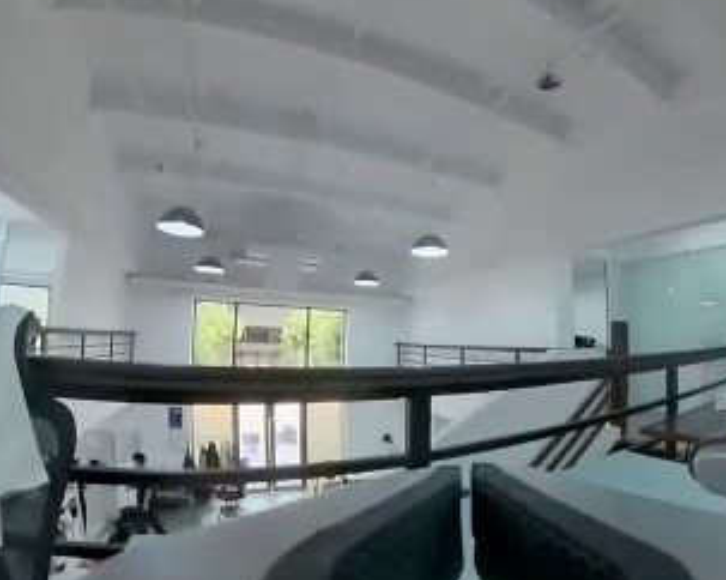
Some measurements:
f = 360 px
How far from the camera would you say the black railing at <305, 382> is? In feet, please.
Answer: 2.7
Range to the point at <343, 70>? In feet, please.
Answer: 11.8
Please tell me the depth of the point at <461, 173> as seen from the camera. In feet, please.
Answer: 17.0
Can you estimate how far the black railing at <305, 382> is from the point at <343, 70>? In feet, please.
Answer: 12.3
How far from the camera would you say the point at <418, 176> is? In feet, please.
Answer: 17.8
